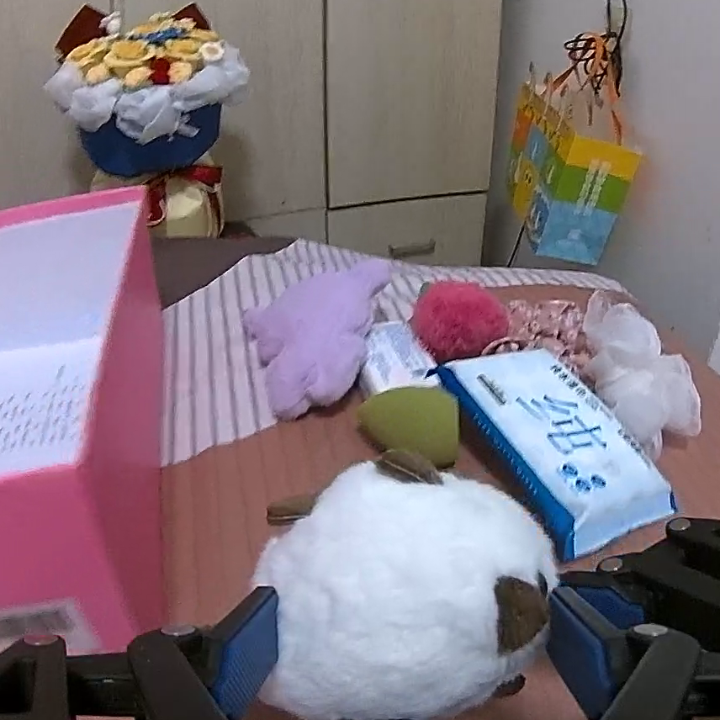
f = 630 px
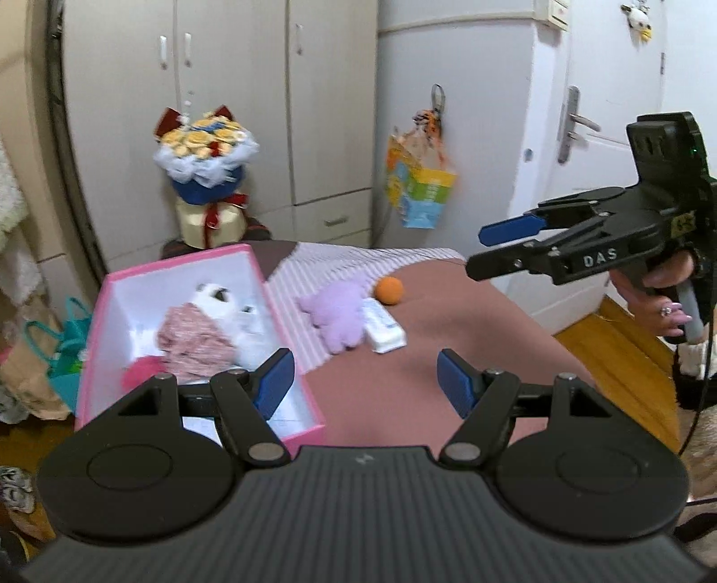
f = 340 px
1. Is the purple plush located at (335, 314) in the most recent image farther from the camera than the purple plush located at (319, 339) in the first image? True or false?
true
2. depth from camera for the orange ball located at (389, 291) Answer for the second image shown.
approximately 48.4 cm
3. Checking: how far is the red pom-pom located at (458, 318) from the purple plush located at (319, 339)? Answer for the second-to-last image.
approximately 8.0 cm
